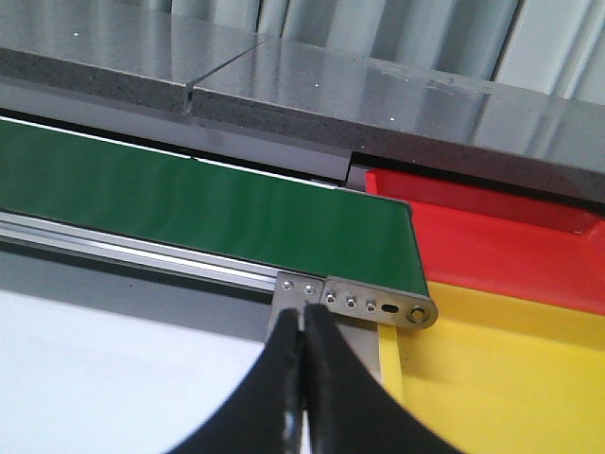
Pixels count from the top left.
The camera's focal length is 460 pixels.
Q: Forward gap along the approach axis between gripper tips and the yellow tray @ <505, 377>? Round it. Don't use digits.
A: Twenty centimetres
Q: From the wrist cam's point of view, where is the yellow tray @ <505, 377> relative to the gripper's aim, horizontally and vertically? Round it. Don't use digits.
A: Right fifteen centimetres, down seventeen centimetres
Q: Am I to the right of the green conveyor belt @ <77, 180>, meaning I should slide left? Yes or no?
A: Yes
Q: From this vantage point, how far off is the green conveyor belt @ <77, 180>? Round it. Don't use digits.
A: Thirty-eight centimetres
